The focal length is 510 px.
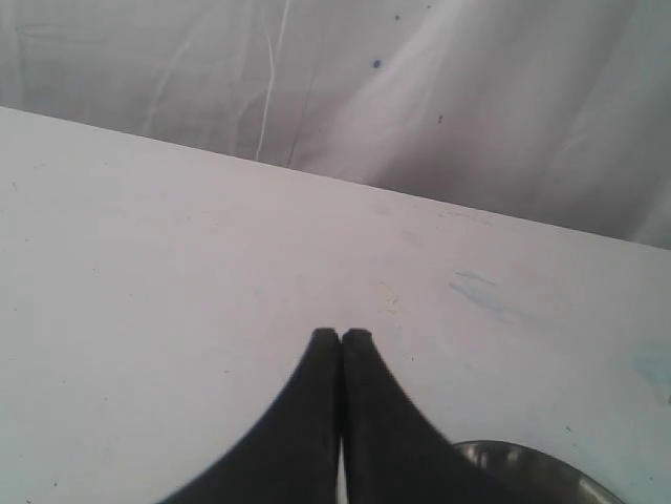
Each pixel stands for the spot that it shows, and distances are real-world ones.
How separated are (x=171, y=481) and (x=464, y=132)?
604 millimetres

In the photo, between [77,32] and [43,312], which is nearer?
[43,312]

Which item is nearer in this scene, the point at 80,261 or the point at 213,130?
the point at 80,261

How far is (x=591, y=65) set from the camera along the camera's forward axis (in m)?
0.708

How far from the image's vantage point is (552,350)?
0.529 metres

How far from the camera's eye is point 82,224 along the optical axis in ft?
1.577

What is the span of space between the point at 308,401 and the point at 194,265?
415mm

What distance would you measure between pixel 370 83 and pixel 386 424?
0.679 meters

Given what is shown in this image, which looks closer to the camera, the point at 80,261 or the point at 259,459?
the point at 259,459

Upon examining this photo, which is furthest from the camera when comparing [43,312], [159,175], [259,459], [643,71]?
[643,71]

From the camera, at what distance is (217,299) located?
45.1cm

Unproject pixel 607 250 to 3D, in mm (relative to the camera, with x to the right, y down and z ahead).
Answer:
(398, 32, 759)

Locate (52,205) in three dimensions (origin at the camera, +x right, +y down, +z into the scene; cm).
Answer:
(-26.5, -2.2, 49.1)

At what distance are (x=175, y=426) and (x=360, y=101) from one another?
20.24 inches

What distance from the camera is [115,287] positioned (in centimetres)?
42.9

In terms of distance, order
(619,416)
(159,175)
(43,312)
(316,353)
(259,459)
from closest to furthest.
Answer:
(259,459) < (316,353) < (43,312) < (619,416) < (159,175)

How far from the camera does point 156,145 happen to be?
649 mm

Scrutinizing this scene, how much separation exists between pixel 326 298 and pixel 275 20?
1.249 ft

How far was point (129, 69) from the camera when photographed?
690 millimetres

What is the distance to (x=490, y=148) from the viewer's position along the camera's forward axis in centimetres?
77.4

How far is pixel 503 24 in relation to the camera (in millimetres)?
674

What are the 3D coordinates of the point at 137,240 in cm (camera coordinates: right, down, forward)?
(-18.4, 1.2, 48.4)

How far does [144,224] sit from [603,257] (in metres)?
0.612
